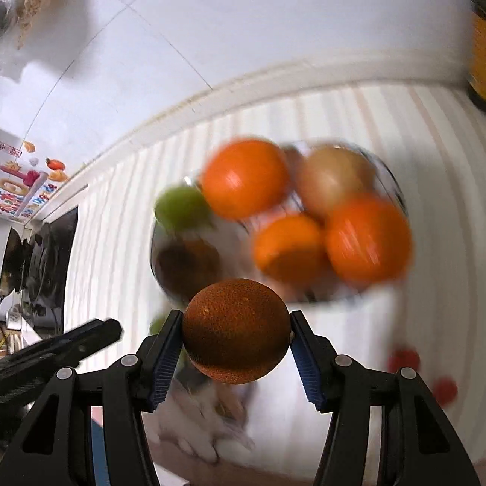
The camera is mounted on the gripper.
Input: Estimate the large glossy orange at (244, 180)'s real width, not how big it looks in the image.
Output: 77 mm
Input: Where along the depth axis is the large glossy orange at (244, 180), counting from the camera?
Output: 179 mm
